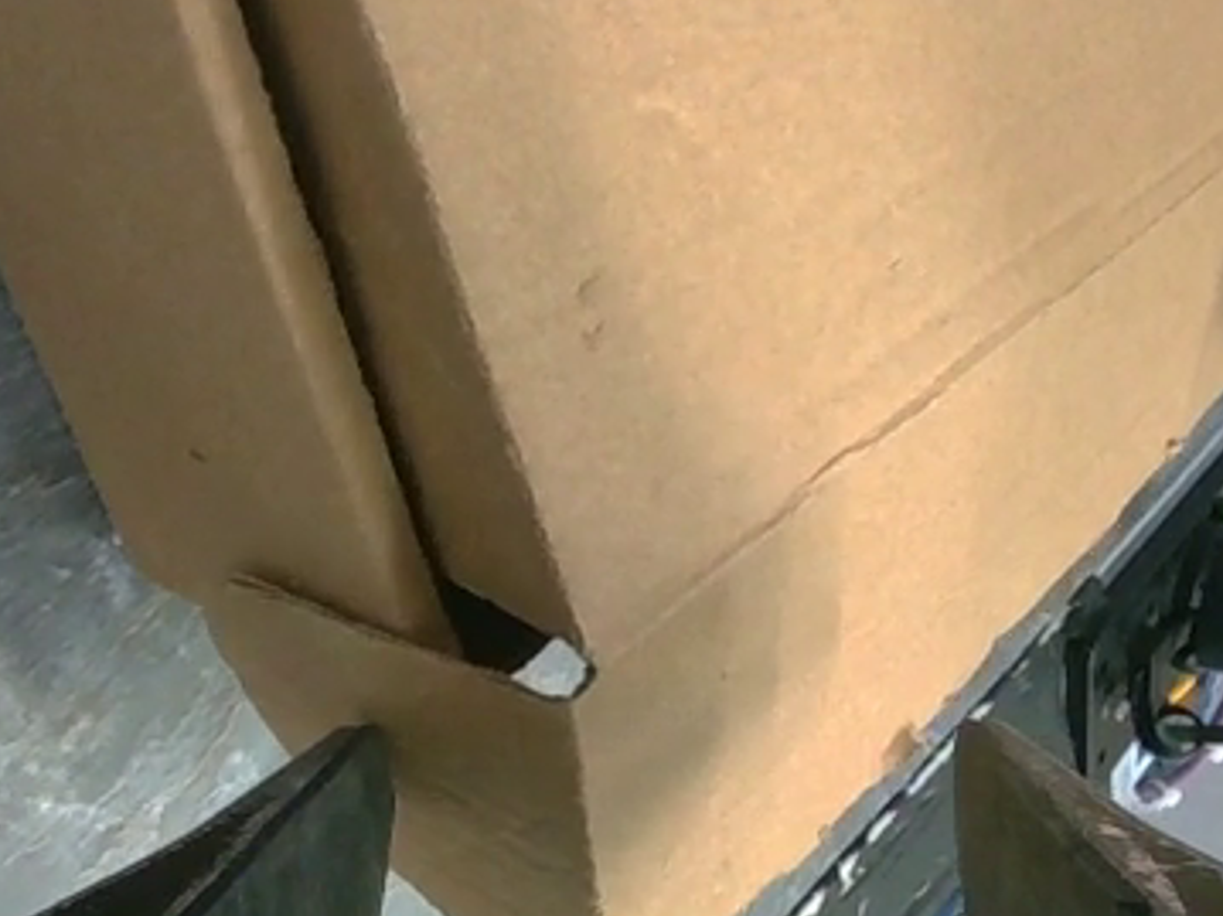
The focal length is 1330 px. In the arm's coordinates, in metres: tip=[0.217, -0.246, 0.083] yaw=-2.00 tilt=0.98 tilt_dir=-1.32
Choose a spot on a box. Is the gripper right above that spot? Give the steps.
Box: at (666, 219)
Going straight down, the gripper lands at: (653, 748)
Offset right in the picture ≈ -0.011 m
Offset up in the picture ≈ 0.059 m
Picture right, in the arm's axes = (cos(yaw), sin(yaw)) = (cos(-2.00), sin(-2.00)) = (-0.416, -0.909)
Picture up, in the arm's axes = (-sin(yaw), cos(yaw)) = (0.909, -0.416)
Move = offset right × picture right + offset up × picture up = -0.011 × (-0.416, -0.909) + 0.059 × (0.909, -0.416) = (0.058, -0.015) m
Goal = tip + move = (0.217, -0.246) + (0.058, -0.015) = (0.275, -0.261) m
Distance to move = √(0.058² + (-0.015)²) = 0.060 m
Lined up (within 0.02 m)? 0.060 ≥ 0.02, so no
